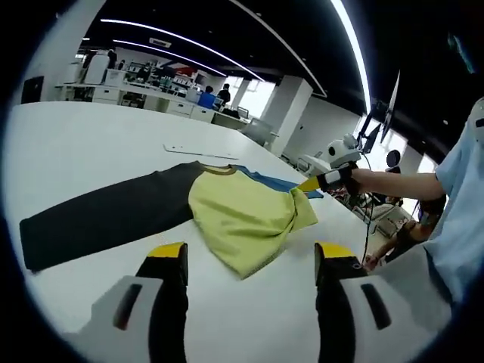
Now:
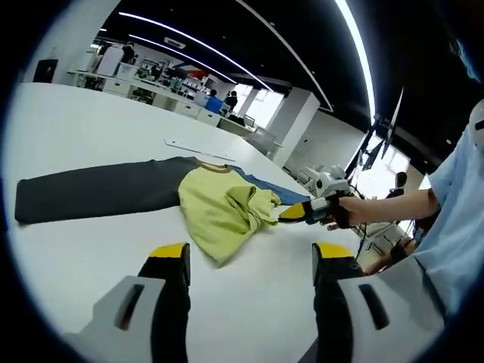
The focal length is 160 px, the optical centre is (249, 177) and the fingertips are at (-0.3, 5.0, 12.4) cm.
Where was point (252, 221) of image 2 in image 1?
[267, 224]
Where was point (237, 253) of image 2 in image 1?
[258, 260]
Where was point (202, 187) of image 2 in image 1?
[211, 195]
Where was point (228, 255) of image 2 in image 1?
[250, 265]
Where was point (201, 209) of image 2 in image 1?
[216, 220]
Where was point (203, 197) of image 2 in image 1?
[215, 206]
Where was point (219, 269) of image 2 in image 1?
[242, 280]
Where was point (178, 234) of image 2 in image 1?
[197, 251]
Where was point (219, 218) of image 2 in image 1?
[235, 226]
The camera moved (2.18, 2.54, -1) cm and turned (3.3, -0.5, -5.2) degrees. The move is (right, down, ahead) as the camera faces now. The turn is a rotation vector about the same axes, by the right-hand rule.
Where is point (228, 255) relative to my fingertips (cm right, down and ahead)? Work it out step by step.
In image 1: (250, 265)
Lens distortion: too large to triangulate
Depth by eye ≈ 20.6 cm
Right of the camera ≈ -3.0 cm
Down from the camera ≈ 11.2 cm
Offset = (right, down, depth) - fingertips = (-3.0, 11.2, 20.6) - (-0.3, 5.0, 12.4) = (-2.7, 6.2, 8.2) cm
Between the fingers? no
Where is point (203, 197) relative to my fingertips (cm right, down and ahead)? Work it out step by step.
In image 1: (215, 206)
Lens distortion: small
Corrected for the turn = (215, 206) rotated by (-3.3, 0.5, 5.2) degrees = (213, 212)
Shift in y = 212 - 197 = 15 px
Pixels from centre = 212 - 177 = 35 px
Depth = (focal length × move down - pixels from centre × move ahead) / shift = (160 × 2.54 - 35 × (-1)) / 15 = (406.4 - (-35)) / 15 = 441.4 / 15 = 29.4 cm
Right of the camera ≈ -8.9 cm
Down from the camera ≈ 4.0 cm
Offset = (right, down, depth) - fingertips = (-8.9, 4.0, 29.4) - (-0.3, 5.0, 12.4) = (-8.6, -1.0, 17.0) cm
Between the fingers? no
